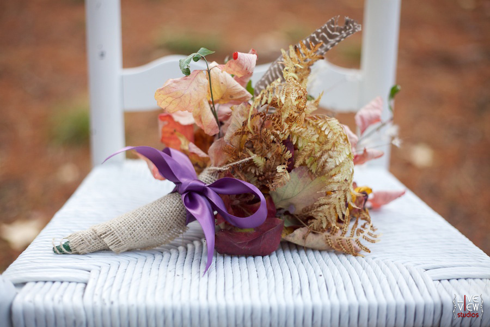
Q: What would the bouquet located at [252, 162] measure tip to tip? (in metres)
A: 0.35 m, roughly.
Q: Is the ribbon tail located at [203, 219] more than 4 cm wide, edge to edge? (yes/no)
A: no
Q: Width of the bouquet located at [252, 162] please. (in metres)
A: My estimate is 0.19 m.
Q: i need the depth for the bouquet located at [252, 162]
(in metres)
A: Somewhere near 0.65 m.
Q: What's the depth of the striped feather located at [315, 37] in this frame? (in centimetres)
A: About 68 cm.
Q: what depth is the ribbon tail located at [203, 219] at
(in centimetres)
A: Its depth is about 63 cm.
